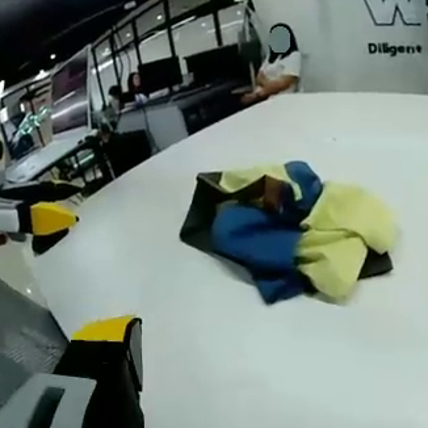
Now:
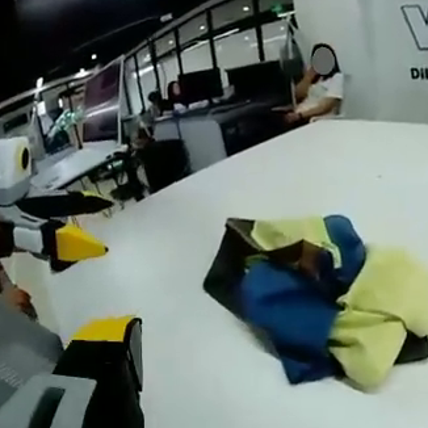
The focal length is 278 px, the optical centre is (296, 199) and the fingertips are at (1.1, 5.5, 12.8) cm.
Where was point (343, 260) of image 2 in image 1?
[303, 193]
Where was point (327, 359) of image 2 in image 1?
[297, 275]
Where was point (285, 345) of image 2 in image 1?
[258, 269]
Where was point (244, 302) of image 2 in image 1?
[217, 238]
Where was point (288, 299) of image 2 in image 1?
[256, 230]
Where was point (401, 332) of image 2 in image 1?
[361, 248]
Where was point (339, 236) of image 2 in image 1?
[298, 175]
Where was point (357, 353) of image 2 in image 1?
[323, 266]
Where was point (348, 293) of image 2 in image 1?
[309, 217]
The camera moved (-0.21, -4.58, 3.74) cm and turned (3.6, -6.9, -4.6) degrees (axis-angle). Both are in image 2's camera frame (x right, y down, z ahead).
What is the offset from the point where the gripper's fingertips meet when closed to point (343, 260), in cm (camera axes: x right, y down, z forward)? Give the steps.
Same point in image 1: (303, 193)
Lens distortion: small
Corrected for the turn = (303, 193) rotated by (-3.6, 6.9, 4.6) degrees = (337, 212)
Shift in y = 212 - 260 = -48 px
Pixels from centre = 212 - 199 = 13 px
Depth = (focal length * move down - pixels from centre * move ahead) / shift = (278 * (-4.58) - 13 * 3.74) / (-48) = (-1273.24 - 48.62) / (-48) = -1321.86 / (-48) = 27.5 cm
Right of the camera ≈ 4.8 cm
Down from the camera ≈ 6.1 cm
From the fingertips = (right, down, depth) - fingertips = (4.8, 6.1, 27.5) - (1.1, 5.5, 12.8) = (3.7, 0.6, 14.7) cm
If I closed now, would that point be between the fingertips? no
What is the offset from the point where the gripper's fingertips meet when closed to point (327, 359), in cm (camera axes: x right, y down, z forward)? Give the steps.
Same point in image 1: (297, 275)
Lens distortion: too large to triangulate
Depth by eye ≈ 20.2 cm
Right of the camera ≈ 2.6 cm
Down from the camera ≈ 13.2 cm
From the fingertips = (right, down, depth) - fingertips = (2.6, 13.2, 20.2) - (1.1, 5.5, 12.8) = (1.5, 7.7, 7.4) cm
If I closed now, would that point be between the fingertips? no
